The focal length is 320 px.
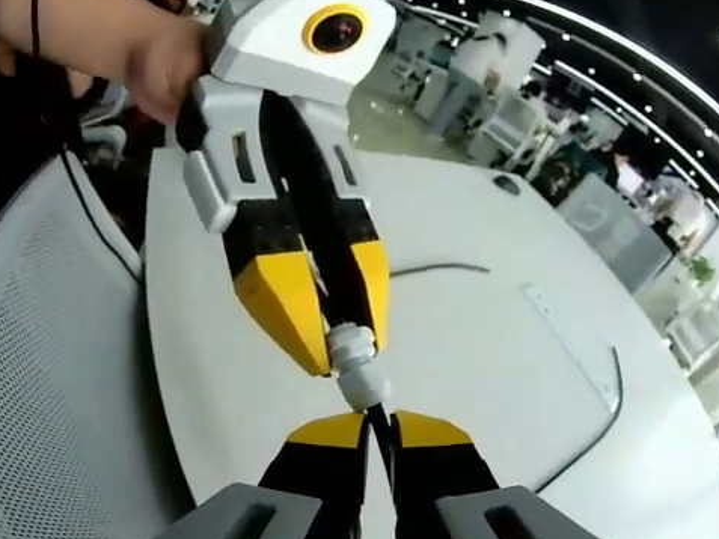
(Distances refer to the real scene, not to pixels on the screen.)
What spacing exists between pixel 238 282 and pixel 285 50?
0.095 m

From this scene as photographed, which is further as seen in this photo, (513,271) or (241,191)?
(513,271)

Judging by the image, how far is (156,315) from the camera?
0.274 metres

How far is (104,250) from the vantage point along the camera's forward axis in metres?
0.245

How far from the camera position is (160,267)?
314 millimetres

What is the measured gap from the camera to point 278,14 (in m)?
0.089

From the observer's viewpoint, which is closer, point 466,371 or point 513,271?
point 466,371

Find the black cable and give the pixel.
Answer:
(383, 423)

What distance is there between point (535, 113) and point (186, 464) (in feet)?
10.232

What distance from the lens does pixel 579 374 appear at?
0.426m

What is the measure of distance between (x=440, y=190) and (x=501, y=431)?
53.5 cm

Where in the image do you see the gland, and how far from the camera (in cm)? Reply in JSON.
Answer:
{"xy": [354, 360], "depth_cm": 11.6}

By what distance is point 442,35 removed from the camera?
395.8 cm

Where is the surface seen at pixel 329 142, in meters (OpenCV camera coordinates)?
(-0.015, -0.061, 0.144)

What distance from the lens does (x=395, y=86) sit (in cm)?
413.8

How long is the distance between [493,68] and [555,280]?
3236mm

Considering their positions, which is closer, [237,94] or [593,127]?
[237,94]

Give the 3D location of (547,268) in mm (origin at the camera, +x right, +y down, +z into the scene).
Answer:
(428, 1, 637)

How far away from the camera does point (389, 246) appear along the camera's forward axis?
48.2 cm
